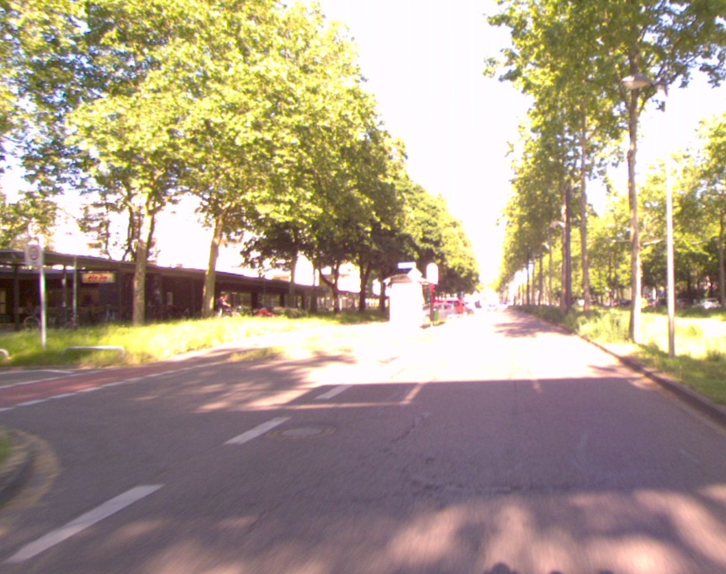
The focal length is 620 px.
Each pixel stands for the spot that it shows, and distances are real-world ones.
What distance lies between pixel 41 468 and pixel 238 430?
2098mm

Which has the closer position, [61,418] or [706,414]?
[706,414]

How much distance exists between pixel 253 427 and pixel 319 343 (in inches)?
523

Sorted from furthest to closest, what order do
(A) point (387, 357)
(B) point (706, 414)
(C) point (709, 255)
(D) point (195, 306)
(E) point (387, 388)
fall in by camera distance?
(C) point (709, 255)
(D) point (195, 306)
(A) point (387, 357)
(E) point (387, 388)
(B) point (706, 414)

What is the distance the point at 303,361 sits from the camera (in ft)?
60.4

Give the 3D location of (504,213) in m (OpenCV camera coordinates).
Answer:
(15.48, -7.88, 64.90)

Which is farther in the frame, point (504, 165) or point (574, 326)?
point (504, 165)

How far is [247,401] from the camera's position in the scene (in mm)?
11153

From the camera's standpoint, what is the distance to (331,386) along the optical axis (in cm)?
1259

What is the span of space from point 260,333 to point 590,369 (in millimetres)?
16385

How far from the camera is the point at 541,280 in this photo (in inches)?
2595

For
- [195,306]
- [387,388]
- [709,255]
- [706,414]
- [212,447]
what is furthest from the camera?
[709,255]

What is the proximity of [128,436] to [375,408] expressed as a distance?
3250 millimetres

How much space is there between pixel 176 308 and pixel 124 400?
36216mm

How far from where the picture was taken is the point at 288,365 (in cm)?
1706

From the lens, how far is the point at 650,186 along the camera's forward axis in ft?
158

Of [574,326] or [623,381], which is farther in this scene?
[574,326]

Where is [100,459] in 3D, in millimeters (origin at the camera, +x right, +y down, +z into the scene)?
(-2699, 1899, 7727)

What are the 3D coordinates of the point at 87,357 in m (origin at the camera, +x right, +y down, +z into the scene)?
(-7.09, 1.96, 19.47)

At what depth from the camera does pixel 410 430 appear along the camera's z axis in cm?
795

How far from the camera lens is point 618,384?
1039 centimetres

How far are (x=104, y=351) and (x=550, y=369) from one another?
41.6 feet

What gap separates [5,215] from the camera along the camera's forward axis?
62.7 meters
